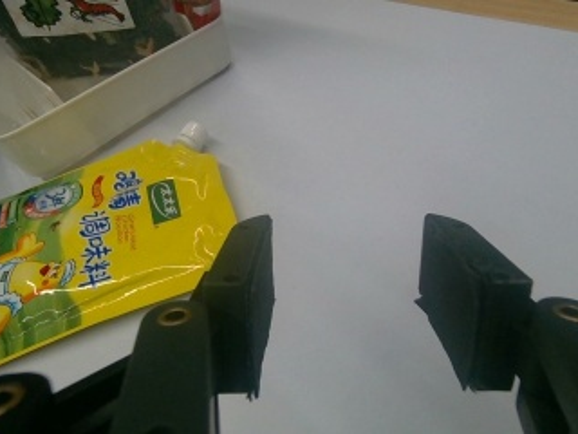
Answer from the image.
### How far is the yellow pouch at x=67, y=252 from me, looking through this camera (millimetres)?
260 millimetres

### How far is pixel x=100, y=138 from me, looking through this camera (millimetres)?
339 millimetres

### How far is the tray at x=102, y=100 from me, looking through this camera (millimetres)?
323 millimetres

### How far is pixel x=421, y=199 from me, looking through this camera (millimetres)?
243 millimetres

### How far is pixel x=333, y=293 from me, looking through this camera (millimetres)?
218 millimetres

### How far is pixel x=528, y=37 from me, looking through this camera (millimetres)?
322 millimetres

